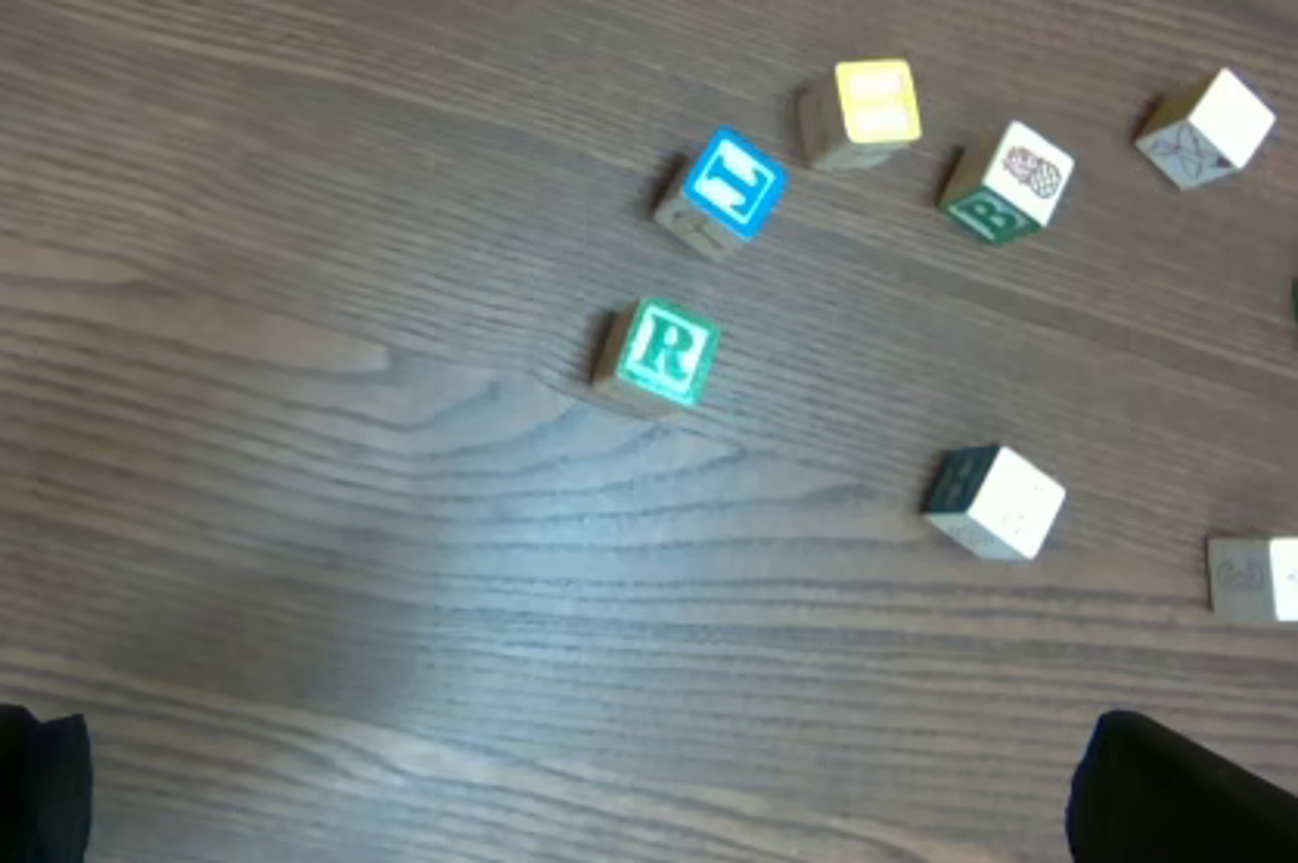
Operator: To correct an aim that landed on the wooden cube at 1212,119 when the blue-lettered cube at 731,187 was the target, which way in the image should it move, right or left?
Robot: left
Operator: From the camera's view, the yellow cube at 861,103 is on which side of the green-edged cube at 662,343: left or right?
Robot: right
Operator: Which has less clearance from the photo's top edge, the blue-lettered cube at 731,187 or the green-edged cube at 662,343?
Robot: the blue-lettered cube
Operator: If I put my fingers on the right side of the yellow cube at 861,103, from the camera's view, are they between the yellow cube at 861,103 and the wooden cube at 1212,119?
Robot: yes
